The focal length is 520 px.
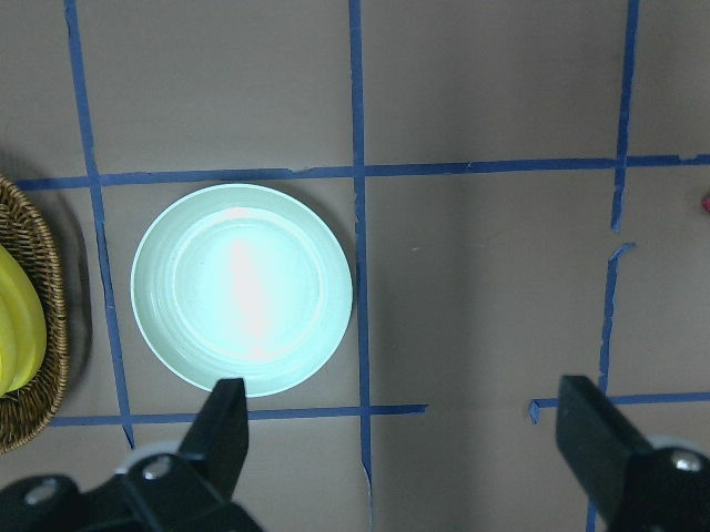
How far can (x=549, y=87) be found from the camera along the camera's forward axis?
18.02 inches

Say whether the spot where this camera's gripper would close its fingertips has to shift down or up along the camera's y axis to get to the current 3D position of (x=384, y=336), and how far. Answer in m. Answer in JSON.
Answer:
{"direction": "down", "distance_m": 0.031}

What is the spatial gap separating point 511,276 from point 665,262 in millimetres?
147

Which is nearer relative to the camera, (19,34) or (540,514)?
(19,34)

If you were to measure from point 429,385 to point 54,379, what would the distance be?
1.145ft

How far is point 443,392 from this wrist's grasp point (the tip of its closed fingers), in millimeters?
373

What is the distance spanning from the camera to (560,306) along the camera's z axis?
499 mm

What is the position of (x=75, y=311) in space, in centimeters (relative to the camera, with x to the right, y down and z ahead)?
(-27.3, 4.5, 49.0)

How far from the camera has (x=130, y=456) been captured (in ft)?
1.714

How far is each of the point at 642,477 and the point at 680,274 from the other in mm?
466

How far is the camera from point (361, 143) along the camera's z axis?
464mm

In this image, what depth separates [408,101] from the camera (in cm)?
45.7

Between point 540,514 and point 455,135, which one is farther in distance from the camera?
point 540,514

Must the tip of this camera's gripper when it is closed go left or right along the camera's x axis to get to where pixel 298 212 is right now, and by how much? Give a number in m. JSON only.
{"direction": "left", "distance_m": 0.069}

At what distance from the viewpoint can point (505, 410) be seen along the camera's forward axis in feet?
1.708

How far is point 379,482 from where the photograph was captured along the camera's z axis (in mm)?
535

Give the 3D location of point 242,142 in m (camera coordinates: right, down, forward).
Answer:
(-0.108, -0.108, 0.461)

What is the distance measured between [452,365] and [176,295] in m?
0.271

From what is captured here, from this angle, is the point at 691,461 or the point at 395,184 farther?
the point at 395,184

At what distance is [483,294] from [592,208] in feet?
0.420

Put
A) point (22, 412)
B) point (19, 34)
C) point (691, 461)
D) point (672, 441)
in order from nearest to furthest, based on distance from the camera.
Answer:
point (691, 461) < point (19, 34) < point (22, 412) < point (672, 441)

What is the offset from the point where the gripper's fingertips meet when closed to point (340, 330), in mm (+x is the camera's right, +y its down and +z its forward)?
(-34, 24, 325)

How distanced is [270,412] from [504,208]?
30.1cm

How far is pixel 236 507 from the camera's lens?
81mm

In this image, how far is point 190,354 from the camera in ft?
1.604

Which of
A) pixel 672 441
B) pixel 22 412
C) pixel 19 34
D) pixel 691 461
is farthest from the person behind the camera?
pixel 672 441

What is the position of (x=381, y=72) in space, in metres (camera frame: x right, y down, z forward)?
(0.015, -0.167, 0.452)
